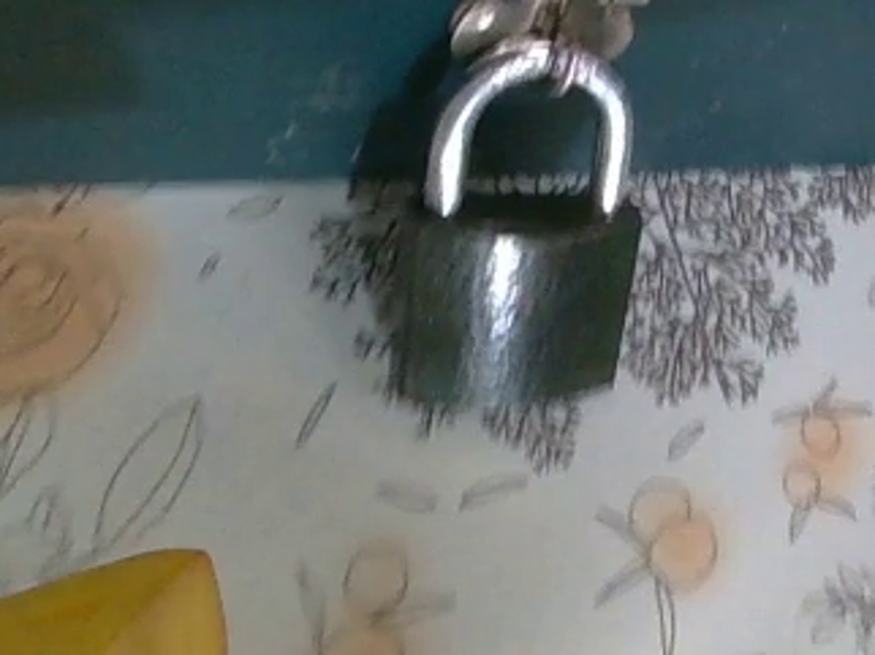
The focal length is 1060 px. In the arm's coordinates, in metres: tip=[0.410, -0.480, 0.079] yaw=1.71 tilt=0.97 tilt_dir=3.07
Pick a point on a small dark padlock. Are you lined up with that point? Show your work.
Small dark padlock: at (517, 275)
Spot straight below the gripper: (452, 653)
Gap right in the image ≈ 0.002 m
Gap up in the image ≈ 0.042 m
Image right, in the arm's axes = (cos(yaw), sin(yaw)) = (cos(1.71), sin(1.71)) = (-0.139, 0.990)
Image up, in the arm's axes = (-sin(yaw), cos(yaw)) = (-0.990, -0.139)
Move = gap right · image right + gap up · image up = 0.002 · (-0.139, 0.990) + 0.042 · (-0.990, -0.139) = (-0.042, -0.004) m
Target = tip + move = (0.410, -0.480) + (-0.042, -0.004) = (0.368, -0.484) m
Length of the move = √((-0.042)² + (-0.004)²) = 0.042 m
Lined up (within 0.02 m)? 0.042 ≥ 0.02, so no
